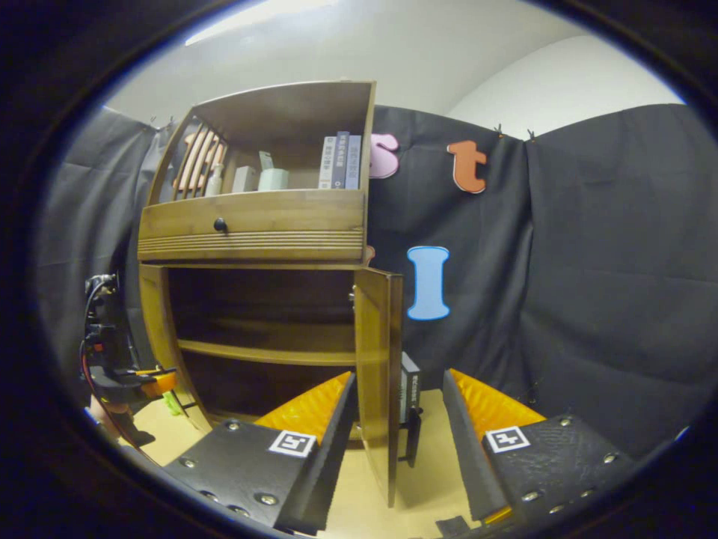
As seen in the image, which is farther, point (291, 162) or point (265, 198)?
point (291, 162)

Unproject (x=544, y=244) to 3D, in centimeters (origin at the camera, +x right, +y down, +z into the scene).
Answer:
(73.0, -12.2, 74.6)

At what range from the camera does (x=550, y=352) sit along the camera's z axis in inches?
24.26

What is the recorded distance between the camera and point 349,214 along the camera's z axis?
0.446 m

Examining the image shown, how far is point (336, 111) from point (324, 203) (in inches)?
19.32

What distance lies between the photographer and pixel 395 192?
89.5 cm

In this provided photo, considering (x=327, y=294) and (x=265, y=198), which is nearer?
(x=265, y=198)

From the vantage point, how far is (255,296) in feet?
2.667

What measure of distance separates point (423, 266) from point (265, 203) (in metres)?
0.592

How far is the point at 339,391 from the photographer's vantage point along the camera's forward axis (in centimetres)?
11.8

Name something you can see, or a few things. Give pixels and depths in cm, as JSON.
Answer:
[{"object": "drawer knob", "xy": [220, 224], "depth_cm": 41.1}, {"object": "dark box", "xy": [409, 382], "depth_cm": 53.8}]

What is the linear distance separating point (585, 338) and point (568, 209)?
550 millimetres

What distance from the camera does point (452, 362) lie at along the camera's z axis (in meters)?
0.814

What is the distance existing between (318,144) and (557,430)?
1.029m

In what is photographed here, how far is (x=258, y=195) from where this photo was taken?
17.07 inches

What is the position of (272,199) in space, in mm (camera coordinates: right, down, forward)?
(-174, -154, 435)

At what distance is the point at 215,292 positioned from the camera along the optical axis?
2.630 ft

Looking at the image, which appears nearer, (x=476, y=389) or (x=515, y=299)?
(x=476, y=389)
